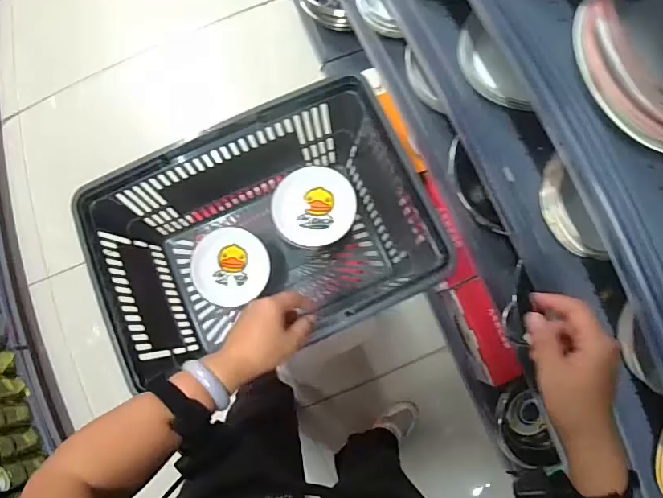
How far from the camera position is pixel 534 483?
1.170 ft

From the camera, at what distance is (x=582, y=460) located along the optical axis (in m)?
0.320

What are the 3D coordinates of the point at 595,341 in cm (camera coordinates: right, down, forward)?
(19.1, 7.7, 32.4)

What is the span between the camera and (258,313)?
495mm

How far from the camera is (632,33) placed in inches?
13.00

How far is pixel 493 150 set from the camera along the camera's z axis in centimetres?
67.1

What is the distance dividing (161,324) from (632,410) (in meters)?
0.737

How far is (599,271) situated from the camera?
0.624 metres

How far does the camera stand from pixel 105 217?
3.409 feet

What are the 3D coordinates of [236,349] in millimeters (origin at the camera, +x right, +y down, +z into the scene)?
(-91, 99, 466)

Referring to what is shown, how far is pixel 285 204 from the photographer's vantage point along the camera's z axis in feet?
2.546

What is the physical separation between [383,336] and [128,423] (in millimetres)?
981

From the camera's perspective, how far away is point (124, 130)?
6.988 ft

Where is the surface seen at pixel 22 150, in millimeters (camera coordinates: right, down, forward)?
(-1093, -291, 1472)
